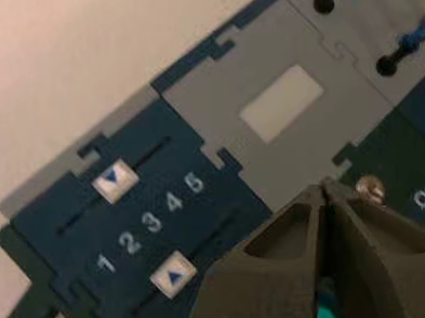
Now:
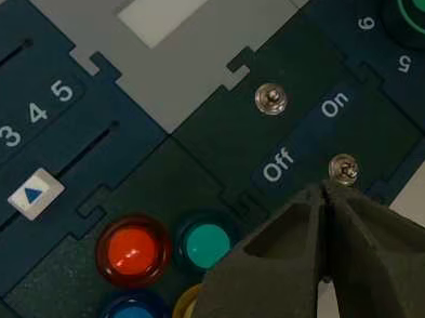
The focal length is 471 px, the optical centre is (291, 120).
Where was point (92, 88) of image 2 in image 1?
[218, 180]
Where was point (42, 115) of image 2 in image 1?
[178, 204]
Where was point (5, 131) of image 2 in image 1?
[148, 217]
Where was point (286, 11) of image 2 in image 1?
[382, 109]
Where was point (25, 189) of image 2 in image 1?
[168, 273]
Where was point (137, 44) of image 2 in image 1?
[256, 141]
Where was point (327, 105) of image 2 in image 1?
[419, 195]
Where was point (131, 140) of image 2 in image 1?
[250, 226]
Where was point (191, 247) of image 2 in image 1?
out of view
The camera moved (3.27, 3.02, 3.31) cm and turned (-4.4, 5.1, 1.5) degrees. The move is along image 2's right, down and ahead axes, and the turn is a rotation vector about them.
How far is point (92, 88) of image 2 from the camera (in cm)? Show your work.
In image 1: (218, 180)
Lens distortion: small
With the camera's turn undone = (218, 180) rotated by (4.4, -5.1, -1.5) degrees = (176, 147)
Disparity in x = 176 - 92 = 84 px
Pixels from centre = 176 - 291 = -115 px
Depth = (focal length * move right - pixels from centre * move ahead) / disparity = (471 * 3.27 - (-115) * 3.31) / 84 = (1540.17 - (-380.65)) / 84 = 1920.82 / 84 = 22.9 cm
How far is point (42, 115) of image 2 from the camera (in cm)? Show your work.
In image 1: (178, 204)
Lens distortion: small
With the camera's turn undone = (178, 204) rotated by (4.4, -5.1, -1.5) degrees = (136, 172)
Disparity in x = 136 - 42 = 94 px
Pixels from centre = 136 - 291 = -155 px
Depth = (focal length * move right - pixels from centre * move ahead) / disparity = (471 * 3.27 - (-155) * 3.31) / 94 = (1540.17 - (-513.05)) / 94 = 2053.22 / 94 = 21.8 cm
